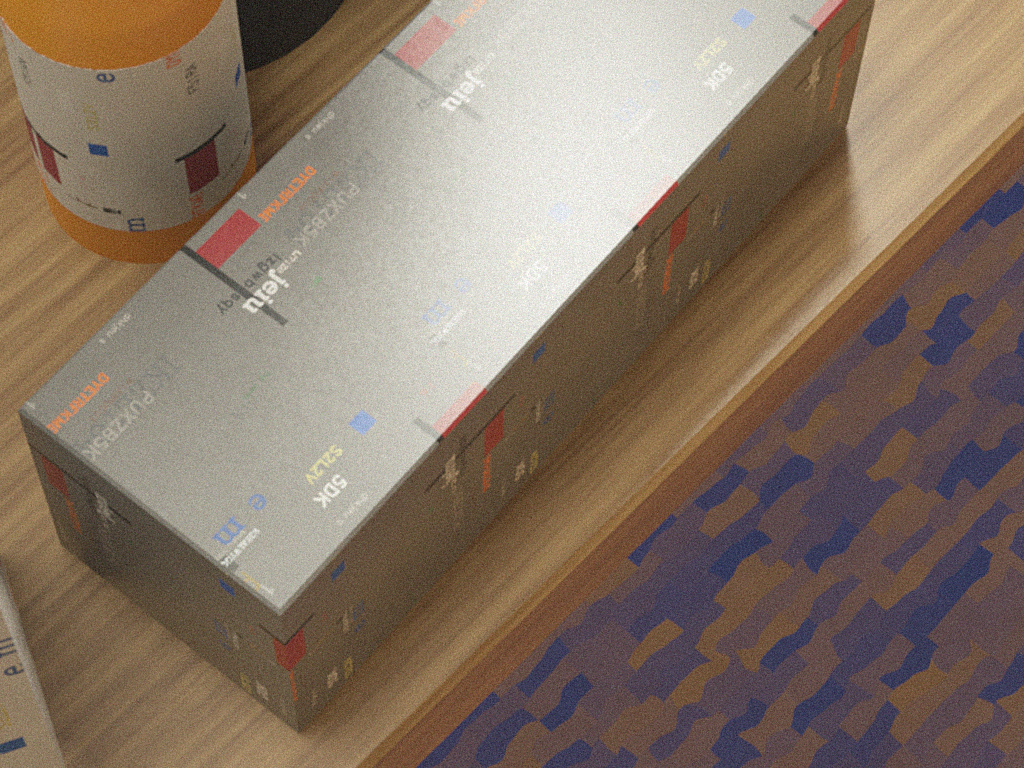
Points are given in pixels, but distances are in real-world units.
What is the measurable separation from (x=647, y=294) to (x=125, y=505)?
12.9 centimetres

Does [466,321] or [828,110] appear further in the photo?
[828,110]

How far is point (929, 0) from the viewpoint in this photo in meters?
0.679

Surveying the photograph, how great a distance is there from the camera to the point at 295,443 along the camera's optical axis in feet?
1.790

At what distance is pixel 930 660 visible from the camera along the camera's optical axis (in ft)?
4.317

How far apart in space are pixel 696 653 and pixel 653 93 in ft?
2.486

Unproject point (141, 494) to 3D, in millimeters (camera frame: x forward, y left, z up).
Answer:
(540, 73, -22)

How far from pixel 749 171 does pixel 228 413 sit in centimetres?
13.8

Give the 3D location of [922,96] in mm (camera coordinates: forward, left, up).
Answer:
(666, -99, 69)

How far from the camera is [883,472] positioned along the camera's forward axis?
4.466ft

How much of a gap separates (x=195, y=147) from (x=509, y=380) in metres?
0.098

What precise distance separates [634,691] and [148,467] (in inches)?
30.92

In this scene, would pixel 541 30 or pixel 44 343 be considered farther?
pixel 44 343

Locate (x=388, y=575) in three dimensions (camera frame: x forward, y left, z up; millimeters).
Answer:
(572, 26, -40)

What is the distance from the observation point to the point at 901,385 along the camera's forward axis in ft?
4.540

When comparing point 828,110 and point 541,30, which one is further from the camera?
point 828,110

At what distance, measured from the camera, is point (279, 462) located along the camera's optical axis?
544 mm

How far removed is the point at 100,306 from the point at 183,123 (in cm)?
6.1

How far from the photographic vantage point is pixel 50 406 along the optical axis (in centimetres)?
54.9

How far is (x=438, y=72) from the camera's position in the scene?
58.7 cm

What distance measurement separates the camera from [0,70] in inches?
26.20
